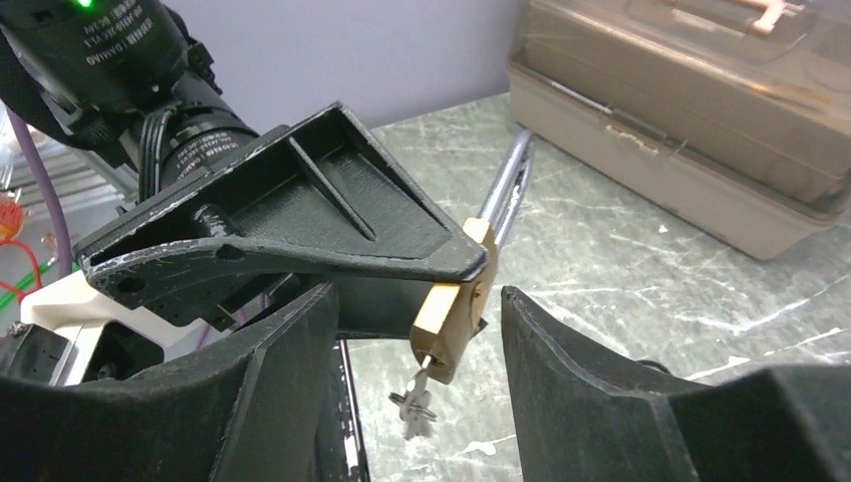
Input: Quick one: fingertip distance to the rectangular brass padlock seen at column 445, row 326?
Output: Approximately 1.9 cm
